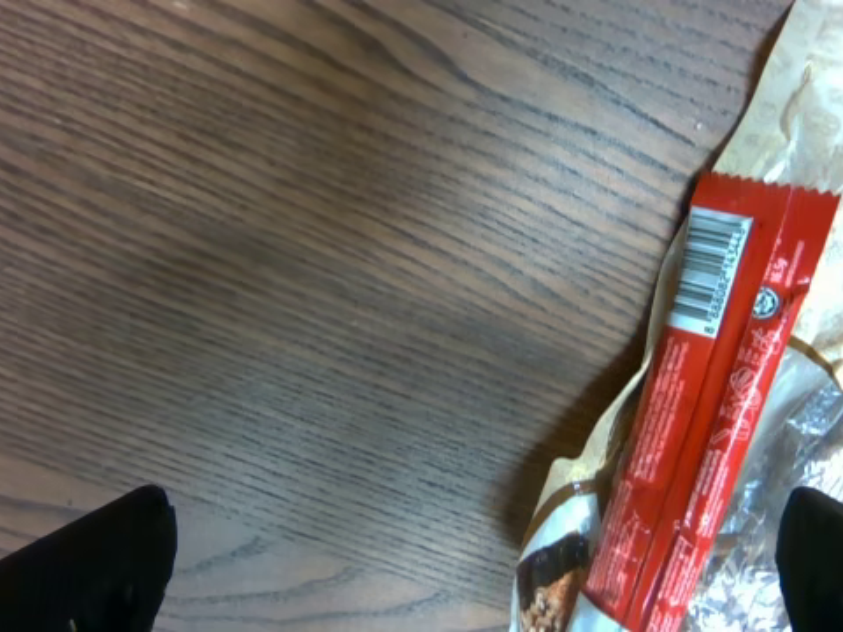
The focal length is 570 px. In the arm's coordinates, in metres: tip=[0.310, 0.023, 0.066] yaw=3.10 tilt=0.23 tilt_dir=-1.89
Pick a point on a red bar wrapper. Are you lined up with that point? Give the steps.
Red bar wrapper: at (757, 225)
Where the gripper would land: (449, 372)
Error right in the image ≈ 0.078 m
Error up in the image ≈ 0.044 m
Image right, in the arm's axes = (cos(yaw), sin(yaw)) = (cos(3.10), sin(3.10)) = (-0.999, 0.042)
Image up, in the arm's axes = (-sin(yaw), cos(yaw)) = (-0.042, -0.999)
Move = error right × image right + error up × image up = 0.078 × (-0.999, 0.042) + 0.044 × (-0.042, -0.999) = (-0.080, -0.041) m
New position = tip + move = (0.310, 0.023) + (-0.080, -0.041) = (0.230, -0.018) m
Distance to move = √((-0.080)² + (-0.041)²) = 0.090 m
Lined up (within 0.02 m)? 0.090 ≥ 0.02, so no
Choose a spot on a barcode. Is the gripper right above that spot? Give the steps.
Barcode: at (715, 229)
Where the gripper would land: (449, 372)
Error right in the image ≈ 0.070 m
Error up in the image ≈ 0.043 m
Image right, in the arm's axes = (cos(yaw), sin(yaw)) = (cos(3.10), sin(3.10)) = (-0.999, 0.042)
Image up, in the arm's axes = (-sin(yaw), cos(yaw)) = (-0.042, -0.999)
Move = error right × image right + error up × image up = 0.070 × (-0.999, 0.042) + 0.043 × (-0.042, -0.999) = (-0.072, -0.040) m
New position = tip + move = (0.310, 0.023) + (-0.072, -0.040) = (0.238, -0.017) m
Distance to move = √((-0.072)² + (-0.040)²) = 0.082 m
Lined up (within 0.02 m)? 0.082 ≥ 0.02, so no
